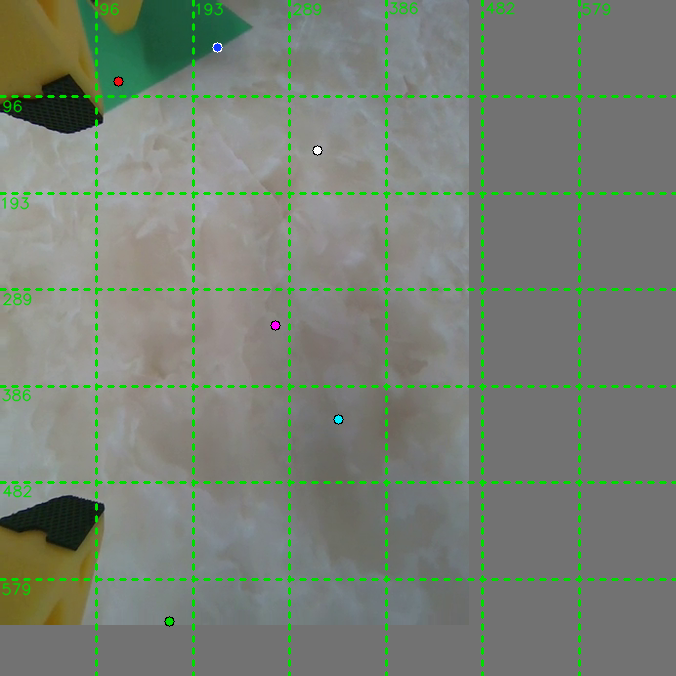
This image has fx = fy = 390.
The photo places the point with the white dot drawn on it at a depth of 0.28 metres.
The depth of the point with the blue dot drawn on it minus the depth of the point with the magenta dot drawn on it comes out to 0.09 metres.
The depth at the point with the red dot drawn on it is 0.28 metres.
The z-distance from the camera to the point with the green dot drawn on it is 0.16 metres.
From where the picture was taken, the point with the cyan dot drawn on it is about 0.20 metres away.
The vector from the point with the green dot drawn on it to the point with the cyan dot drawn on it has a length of 0.12 metres.
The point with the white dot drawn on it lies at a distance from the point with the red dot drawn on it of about 0.15 metres.
